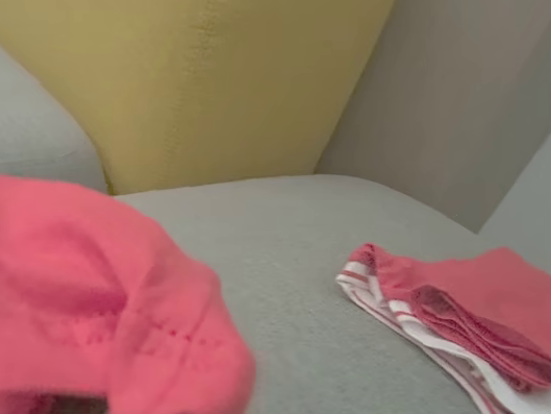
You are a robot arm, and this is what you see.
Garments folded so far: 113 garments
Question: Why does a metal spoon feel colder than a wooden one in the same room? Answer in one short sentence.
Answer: Metal conducts heat away from your hand faster than wood does.

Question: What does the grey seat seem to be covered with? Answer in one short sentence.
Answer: The grey seat seems to be covered with fabric.

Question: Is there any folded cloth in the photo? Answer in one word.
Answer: Yes

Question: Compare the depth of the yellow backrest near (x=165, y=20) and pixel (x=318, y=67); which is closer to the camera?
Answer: The yellow backrest near (x=165, y=20)

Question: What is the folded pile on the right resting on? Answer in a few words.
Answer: On the grey seat

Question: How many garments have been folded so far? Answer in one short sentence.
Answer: So far, 113 garments have been folded.

